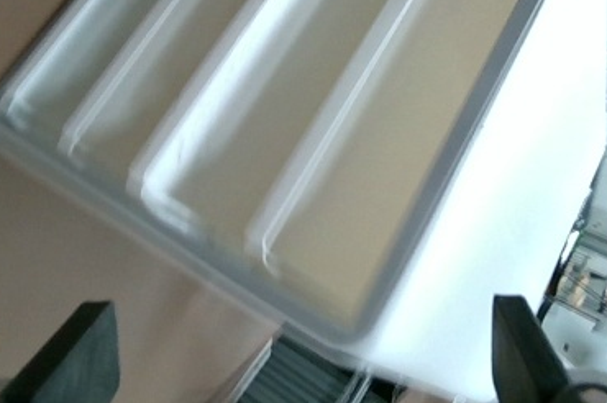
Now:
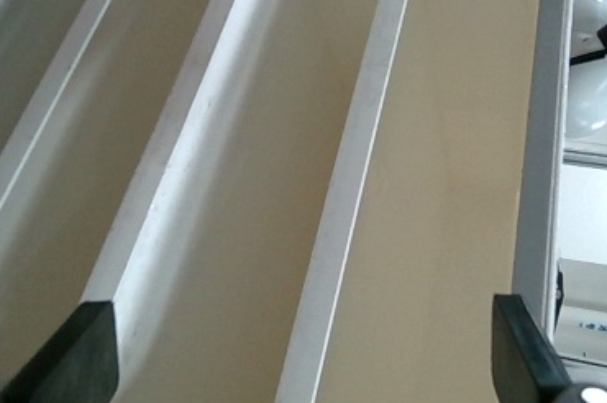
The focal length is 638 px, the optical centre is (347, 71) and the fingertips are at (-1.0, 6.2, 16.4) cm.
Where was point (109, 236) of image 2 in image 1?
[195, 72]
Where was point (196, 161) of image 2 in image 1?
[273, 37]
